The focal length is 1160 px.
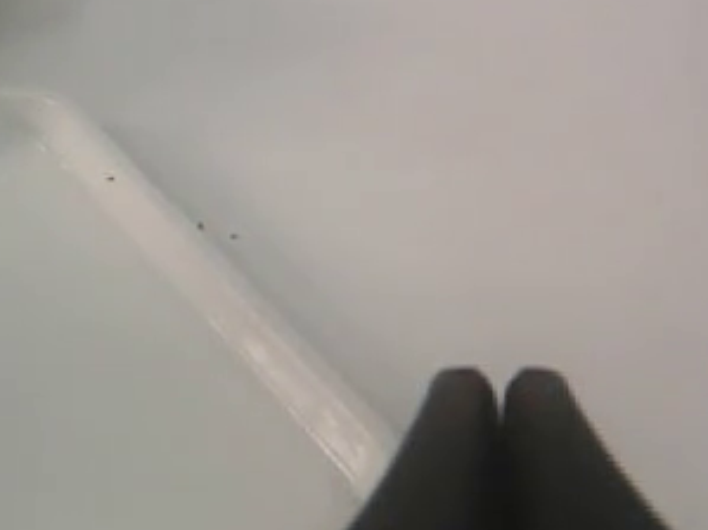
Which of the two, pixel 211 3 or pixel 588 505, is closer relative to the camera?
pixel 588 505

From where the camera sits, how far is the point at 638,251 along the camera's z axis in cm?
37.2

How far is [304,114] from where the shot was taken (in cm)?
43.6

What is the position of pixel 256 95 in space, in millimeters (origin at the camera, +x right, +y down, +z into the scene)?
(-37, -65, 446)

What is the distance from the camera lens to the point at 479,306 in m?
0.35

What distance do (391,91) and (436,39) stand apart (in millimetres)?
47

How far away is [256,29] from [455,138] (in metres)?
0.11

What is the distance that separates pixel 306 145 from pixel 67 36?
0.12m

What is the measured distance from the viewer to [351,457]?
30.6 cm

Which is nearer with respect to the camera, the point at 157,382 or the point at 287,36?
the point at 157,382

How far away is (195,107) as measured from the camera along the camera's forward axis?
441 millimetres

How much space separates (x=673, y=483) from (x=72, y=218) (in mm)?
207

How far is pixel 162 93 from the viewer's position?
44.8 centimetres

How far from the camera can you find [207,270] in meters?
0.35

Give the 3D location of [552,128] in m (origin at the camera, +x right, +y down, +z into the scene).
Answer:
(0.074, -0.051, 0.428)

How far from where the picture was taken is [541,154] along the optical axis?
415 millimetres

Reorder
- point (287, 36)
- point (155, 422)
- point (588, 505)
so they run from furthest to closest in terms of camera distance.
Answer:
point (287, 36) > point (155, 422) > point (588, 505)

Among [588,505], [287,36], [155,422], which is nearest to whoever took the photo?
[588,505]

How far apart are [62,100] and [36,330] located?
0.11 metres

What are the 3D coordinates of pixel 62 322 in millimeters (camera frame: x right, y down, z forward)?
(-84, 16, 351)

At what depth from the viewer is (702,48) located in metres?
0.47

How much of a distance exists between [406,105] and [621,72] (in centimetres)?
9.2
